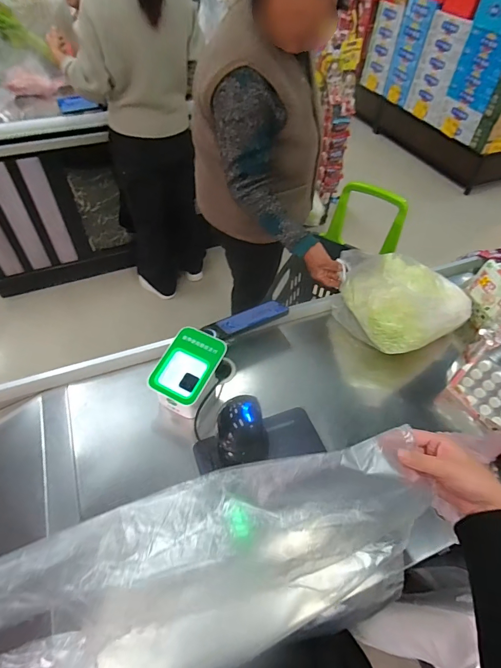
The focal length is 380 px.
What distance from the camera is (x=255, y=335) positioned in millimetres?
889

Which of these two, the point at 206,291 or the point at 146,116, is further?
the point at 206,291

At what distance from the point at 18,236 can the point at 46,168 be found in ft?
1.337

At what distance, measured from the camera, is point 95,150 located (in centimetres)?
181.9

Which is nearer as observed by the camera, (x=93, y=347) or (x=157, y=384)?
(x=157, y=384)

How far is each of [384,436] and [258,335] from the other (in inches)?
19.04

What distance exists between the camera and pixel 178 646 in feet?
1.659

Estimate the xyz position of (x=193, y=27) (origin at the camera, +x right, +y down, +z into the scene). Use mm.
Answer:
(-208, -1122, 1380)

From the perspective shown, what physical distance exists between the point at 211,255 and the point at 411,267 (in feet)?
5.183

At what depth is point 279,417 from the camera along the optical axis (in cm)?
73.7

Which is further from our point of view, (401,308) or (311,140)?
(311,140)

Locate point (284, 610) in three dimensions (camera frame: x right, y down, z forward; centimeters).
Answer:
(4.6, 37.8, 51.4)

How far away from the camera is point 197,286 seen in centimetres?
216.6

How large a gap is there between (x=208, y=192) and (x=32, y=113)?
134.9 centimetres

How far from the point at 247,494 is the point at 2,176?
1.905 meters

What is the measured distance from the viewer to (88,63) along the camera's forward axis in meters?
1.311

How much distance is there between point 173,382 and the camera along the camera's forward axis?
74.9 cm

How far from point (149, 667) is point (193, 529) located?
23.2 centimetres

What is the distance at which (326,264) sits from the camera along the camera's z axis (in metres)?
0.945

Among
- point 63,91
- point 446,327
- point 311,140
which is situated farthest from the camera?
point 63,91

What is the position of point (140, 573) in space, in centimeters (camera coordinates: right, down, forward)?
(-11.4, 24.8, 39.1)

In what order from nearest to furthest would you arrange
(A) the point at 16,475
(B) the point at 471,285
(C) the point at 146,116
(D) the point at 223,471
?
1. (D) the point at 223,471
2. (A) the point at 16,475
3. (B) the point at 471,285
4. (C) the point at 146,116

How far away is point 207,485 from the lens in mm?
457
